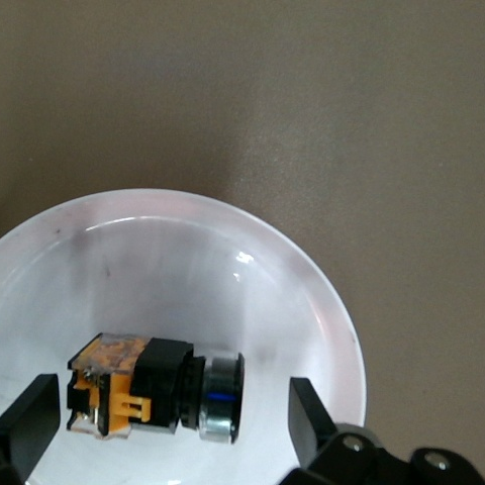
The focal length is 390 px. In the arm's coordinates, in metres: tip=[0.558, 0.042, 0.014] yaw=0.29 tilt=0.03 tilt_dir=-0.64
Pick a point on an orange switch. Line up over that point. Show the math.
Orange switch: pixel (155, 398)
Going straight down, the gripper lands at: (177, 386)
Gap right in the picture ≈ -0.008 m
Gap up in the picture ≈ 0.005 m (as if seen from straight overhead; perspective puts the point's pixel below the landing spot)
Picture right, in the arm's axes = (cos(yaw), sin(yaw)) = (cos(0.29), sin(0.29)) = (0.958, 0.286)
Picture up, in the arm's axes = (-sin(yaw), cos(yaw)) = (-0.286, 0.958)
Move = gap right × picture right + gap up × picture up = -0.008 × (0.958, 0.286) + 0.005 × (-0.286, 0.958) = (-0.009, 0.003) m
Target = tip + move = (0.558, 0.042) + (-0.009, 0.003) = (0.549, 0.045) m
Length of the move = √((-0.009)² + 0.003²) = 0.009 m
Lined up before the move (within 0.02 m)? 0.009 < 0.02, so yes
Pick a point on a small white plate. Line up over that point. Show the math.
Small white plate: pixel (140, 252)
Going straight down, the gripper lands at: (177, 386)
Gap right in the picture ≈ -0.015 m
Gap up in the picture ≈ 0.055 m
Picture right, in the arm's axes = (cos(yaw), sin(yaw)) = (cos(0.29), sin(0.29)) = (0.958, 0.286)
Picture up, in the arm's axes = (-sin(yaw), cos(yaw)) = (-0.286, 0.958)
Move = gap right × picture right + gap up × picture up = -0.015 × (0.958, 0.286) + 0.055 × (-0.286, 0.958) = (-0.030, 0.048) m
Target = tip + move = (0.558, 0.042) + (-0.030, 0.048) = (0.528, 0.090) m
Length of the move = √((-0.030)² + 0.048²) = 0.057 m
Lined up before the move (within 0.02 m)? 0.057 ≥ 0.02, so no
